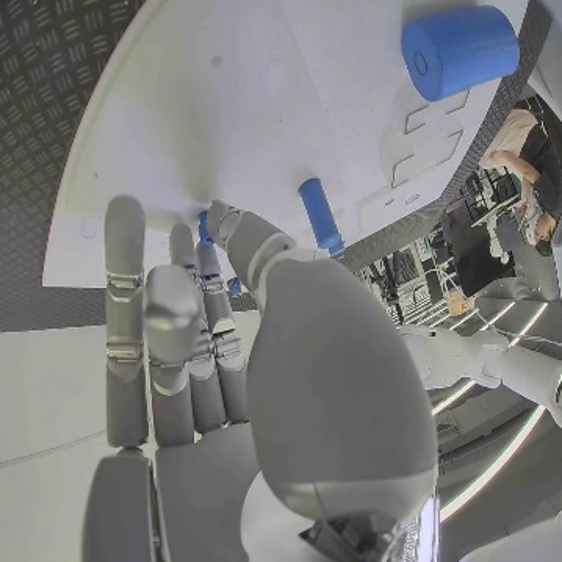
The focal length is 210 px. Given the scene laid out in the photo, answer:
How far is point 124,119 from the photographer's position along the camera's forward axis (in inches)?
2.54

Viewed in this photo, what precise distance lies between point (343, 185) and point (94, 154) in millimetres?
183

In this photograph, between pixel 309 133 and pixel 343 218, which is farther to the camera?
pixel 343 218

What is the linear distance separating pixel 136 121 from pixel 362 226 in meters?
0.288

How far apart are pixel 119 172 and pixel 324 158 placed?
0.434 feet

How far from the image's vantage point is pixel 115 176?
8.3 cm

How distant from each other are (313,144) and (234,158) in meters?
0.054

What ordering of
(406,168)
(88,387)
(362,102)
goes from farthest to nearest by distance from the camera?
(88,387) > (406,168) > (362,102)

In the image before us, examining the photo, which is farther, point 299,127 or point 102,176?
point 299,127

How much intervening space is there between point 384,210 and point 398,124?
147 millimetres

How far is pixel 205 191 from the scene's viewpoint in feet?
0.410

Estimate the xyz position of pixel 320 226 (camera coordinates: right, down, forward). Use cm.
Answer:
(2.5, -2.8, 13.3)

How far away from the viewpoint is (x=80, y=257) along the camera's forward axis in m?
0.116

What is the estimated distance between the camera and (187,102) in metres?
0.075

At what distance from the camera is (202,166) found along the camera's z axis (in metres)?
0.109

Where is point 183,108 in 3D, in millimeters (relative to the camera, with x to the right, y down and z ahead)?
(-42, -63, 76)

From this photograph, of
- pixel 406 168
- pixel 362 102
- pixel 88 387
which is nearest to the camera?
pixel 362 102

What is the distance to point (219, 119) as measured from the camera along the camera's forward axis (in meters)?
0.090

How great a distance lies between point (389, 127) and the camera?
12.8 centimetres

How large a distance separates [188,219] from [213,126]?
0.064m

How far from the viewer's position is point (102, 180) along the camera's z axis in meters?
0.080

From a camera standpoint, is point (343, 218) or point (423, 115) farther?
point (343, 218)

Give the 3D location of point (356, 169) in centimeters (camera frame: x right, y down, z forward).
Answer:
(6.4, -7.5, 16.4)
